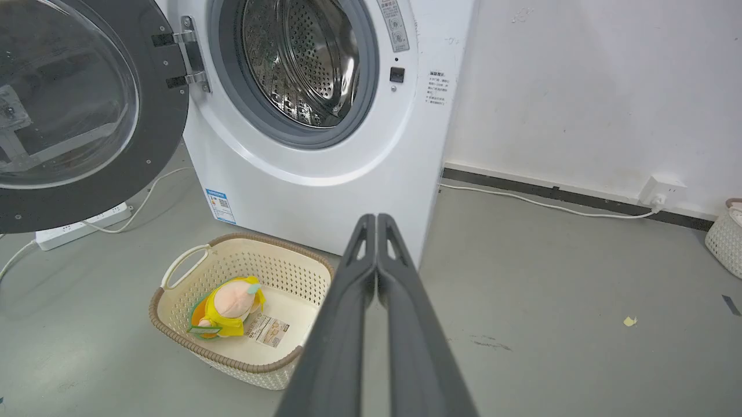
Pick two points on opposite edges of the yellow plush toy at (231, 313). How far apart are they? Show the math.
Real span ≈ 8.7 cm
Edges: (212, 291), (243, 326)
Apparent span = √((243 - 212)² + (326 - 291)²) = 47 px
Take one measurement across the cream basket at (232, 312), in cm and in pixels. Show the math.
Real span ≈ 26.0 cm
Edges: (210, 364), (264, 237)
Apparent span = √((264 - 210)² + (364 - 237)²) = 138 px
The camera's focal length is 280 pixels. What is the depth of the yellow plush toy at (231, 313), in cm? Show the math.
Distance = focal length × real span / apparent span = 280 × 8.7 / 47 = 51.8 cm
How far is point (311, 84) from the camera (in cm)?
88.6
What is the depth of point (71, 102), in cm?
40.8
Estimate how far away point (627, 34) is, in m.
0.699
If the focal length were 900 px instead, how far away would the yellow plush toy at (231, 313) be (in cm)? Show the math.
Distance = focal length × real span / apparent span = 900 × 8.7 / 47 = 166.6 cm
